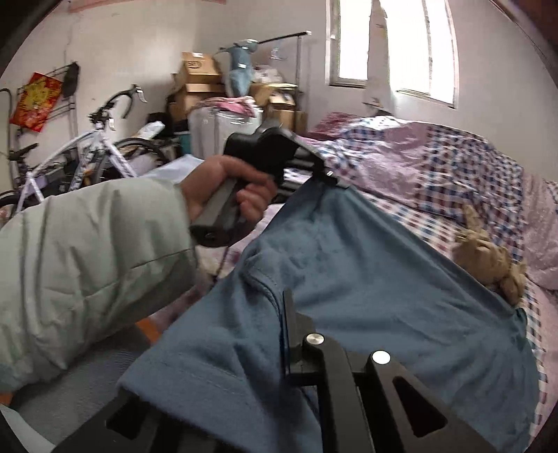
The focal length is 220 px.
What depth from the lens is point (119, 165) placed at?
98.2 centimetres

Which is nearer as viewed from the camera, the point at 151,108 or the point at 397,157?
the point at 397,157

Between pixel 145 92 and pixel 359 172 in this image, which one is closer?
pixel 359 172

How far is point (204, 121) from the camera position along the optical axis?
1.107m

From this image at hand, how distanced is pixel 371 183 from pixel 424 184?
0.200 metres

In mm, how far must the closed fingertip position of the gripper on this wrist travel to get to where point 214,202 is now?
119

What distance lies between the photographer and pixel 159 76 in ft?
3.958

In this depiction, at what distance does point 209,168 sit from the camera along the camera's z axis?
20.8 centimetres

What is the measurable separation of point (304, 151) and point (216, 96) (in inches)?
60.86

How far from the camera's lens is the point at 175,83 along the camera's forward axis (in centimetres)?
121.2

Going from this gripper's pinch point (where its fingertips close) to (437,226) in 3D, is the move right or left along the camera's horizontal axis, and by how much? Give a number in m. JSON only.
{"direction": "right", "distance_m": 0.471}

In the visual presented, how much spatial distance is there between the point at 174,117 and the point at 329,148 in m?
1.317

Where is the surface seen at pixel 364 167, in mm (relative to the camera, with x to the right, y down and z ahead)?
(323, -274, 699)

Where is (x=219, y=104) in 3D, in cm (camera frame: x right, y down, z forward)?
(-32.7, -81.3, 104.5)

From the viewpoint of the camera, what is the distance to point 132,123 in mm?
1253

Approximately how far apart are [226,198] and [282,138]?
0.095m

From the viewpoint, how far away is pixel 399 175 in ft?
2.134

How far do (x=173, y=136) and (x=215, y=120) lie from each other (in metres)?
0.581

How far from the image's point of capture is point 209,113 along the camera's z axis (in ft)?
3.461

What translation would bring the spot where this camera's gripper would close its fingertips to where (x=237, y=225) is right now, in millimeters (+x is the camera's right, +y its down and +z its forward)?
(-38, -52, 77)

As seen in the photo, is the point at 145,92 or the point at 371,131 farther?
the point at 145,92

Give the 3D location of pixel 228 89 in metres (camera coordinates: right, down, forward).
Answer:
(-0.328, -1.084, 1.206)

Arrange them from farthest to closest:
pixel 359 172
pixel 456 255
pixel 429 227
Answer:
1. pixel 359 172
2. pixel 429 227
3. pixel 456 255

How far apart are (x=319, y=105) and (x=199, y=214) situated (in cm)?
162.5

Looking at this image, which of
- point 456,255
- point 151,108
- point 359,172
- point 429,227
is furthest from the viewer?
point 151,108

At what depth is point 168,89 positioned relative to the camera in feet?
4.329
